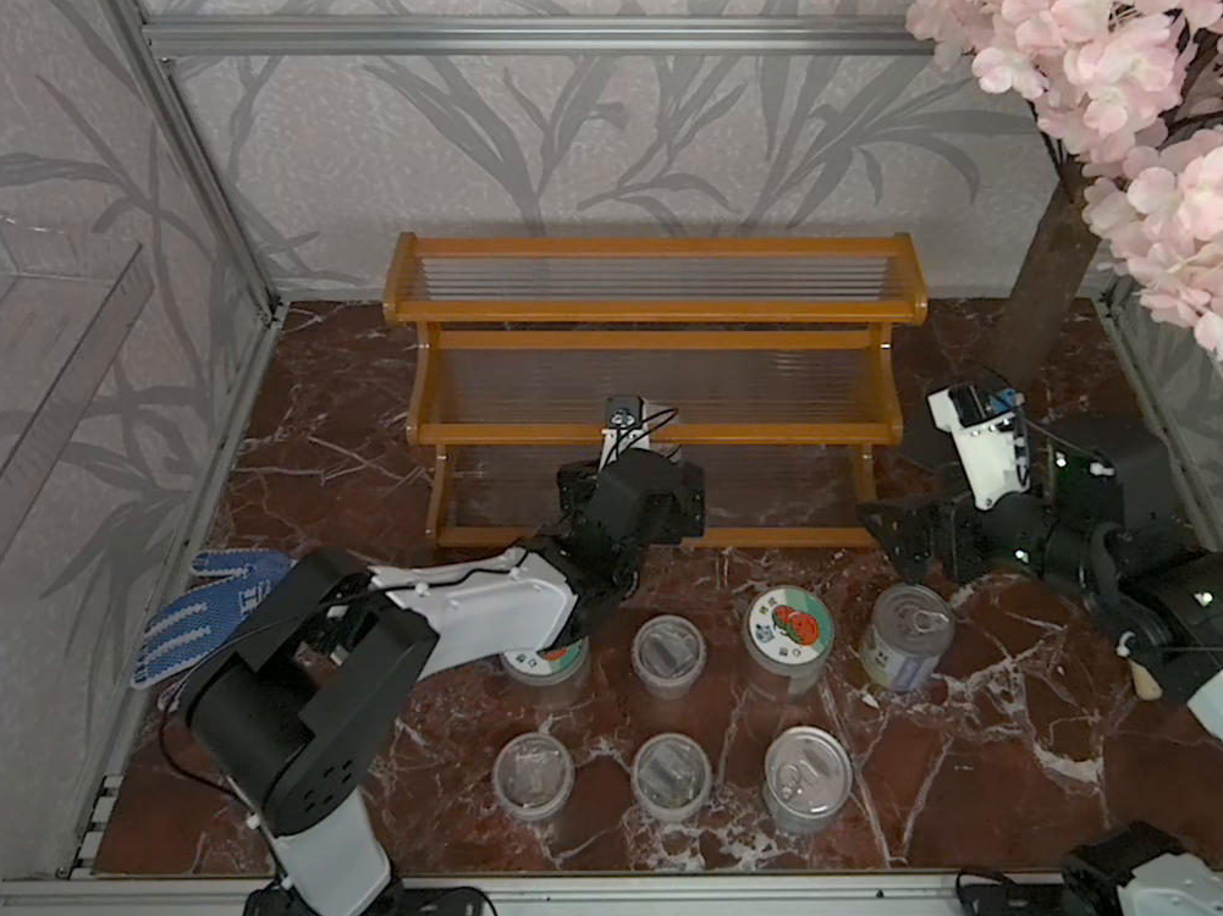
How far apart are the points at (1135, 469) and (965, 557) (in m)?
0.153
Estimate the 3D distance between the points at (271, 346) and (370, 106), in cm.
36.8
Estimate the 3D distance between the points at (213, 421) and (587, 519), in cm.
67.4
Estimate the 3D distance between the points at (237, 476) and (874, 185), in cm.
85.3
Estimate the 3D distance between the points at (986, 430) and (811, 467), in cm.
42.8
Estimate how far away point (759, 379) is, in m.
1.162
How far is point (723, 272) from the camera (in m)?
1.202
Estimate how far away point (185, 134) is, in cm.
103.2
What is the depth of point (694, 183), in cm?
113.9
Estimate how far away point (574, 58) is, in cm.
100.7
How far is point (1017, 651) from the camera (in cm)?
91.7
